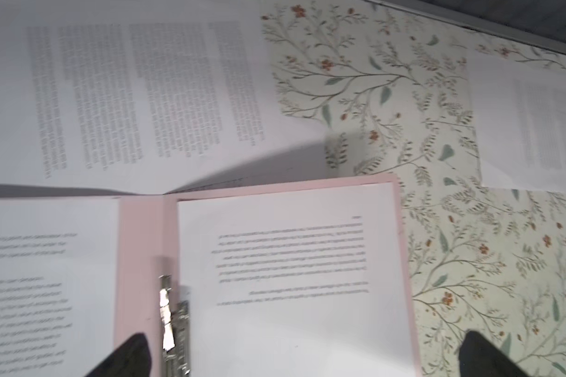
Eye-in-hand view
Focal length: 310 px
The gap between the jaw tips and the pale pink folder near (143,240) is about 10.1 inches.
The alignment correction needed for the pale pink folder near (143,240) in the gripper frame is 5.9 inches left and 4.0 inches down.
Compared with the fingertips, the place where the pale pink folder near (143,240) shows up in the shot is higher.
